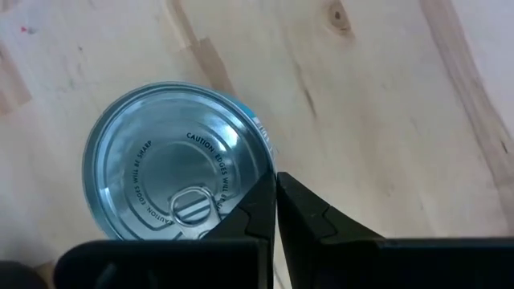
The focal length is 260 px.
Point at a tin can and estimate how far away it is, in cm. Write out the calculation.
Location: (177, 172)
Endpoints: (83, 161), (268, 161)
Size in pixels = 268 - 83 = 185 px
Actual size ~ 8.5 cm
Distance = focal length * actual size / size in pixels = 260 * 8.5 / 185 = 11.9 cm
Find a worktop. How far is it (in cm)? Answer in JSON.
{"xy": [377, 96], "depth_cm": 12.7}
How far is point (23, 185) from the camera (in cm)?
15.9
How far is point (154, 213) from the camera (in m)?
0.122
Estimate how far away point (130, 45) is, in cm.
13.8
